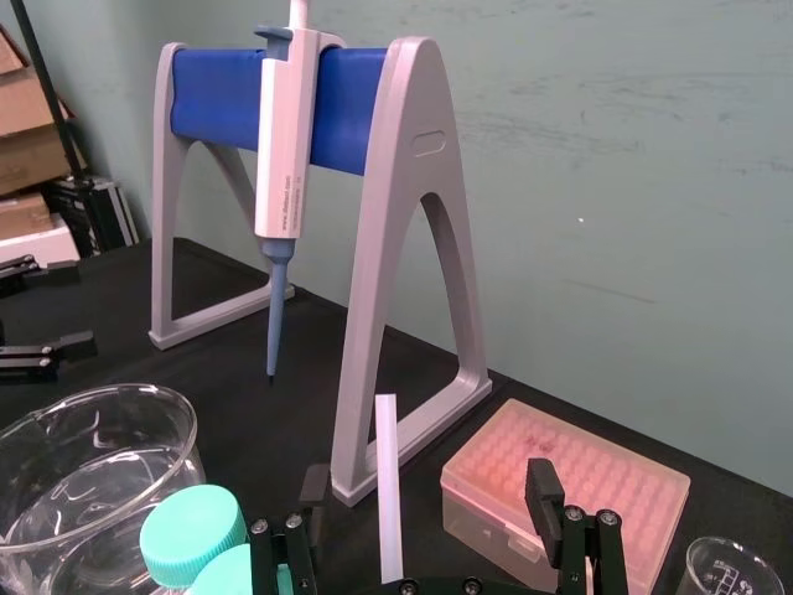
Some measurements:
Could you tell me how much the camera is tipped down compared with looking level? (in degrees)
28 deg
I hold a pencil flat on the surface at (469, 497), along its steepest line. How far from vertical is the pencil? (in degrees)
5 deg
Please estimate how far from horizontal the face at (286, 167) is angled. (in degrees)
85 deg
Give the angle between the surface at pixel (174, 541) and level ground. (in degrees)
4 deg
